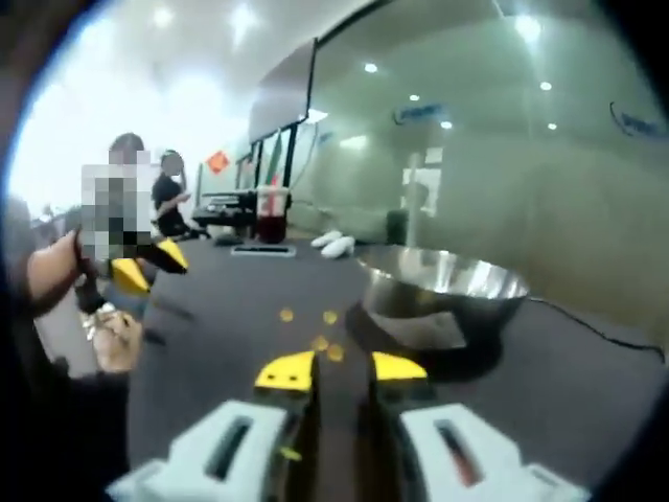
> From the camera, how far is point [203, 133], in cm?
274.6 cm
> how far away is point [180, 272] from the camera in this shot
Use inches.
7.2 in
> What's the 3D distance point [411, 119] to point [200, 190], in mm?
3843 mm
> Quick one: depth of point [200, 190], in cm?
321.2 cm
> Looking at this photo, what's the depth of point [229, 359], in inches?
6.3 in
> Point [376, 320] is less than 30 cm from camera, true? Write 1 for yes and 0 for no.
1
